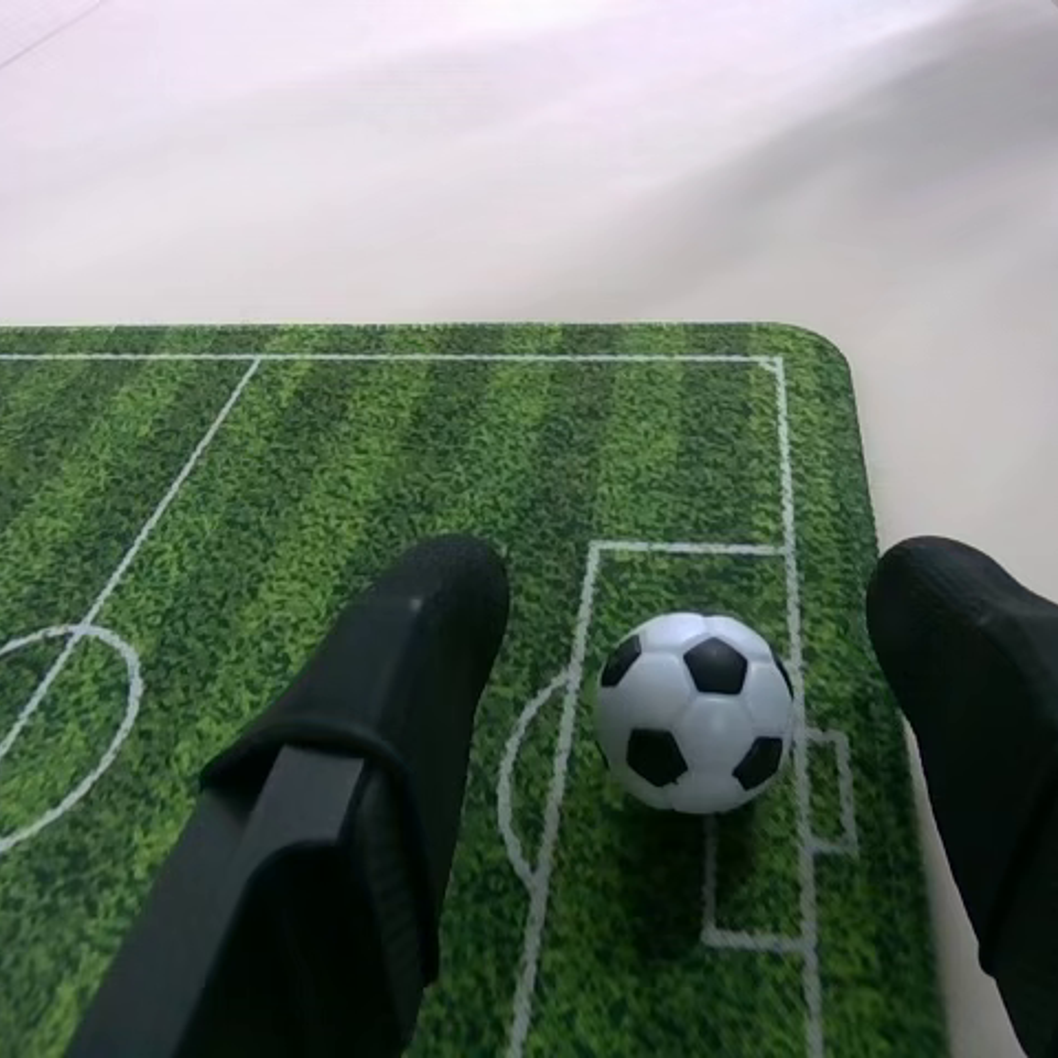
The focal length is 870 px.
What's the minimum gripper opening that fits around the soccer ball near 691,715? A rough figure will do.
About 2 centimetres.
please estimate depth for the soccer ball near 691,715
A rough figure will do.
About 10 centimetres.
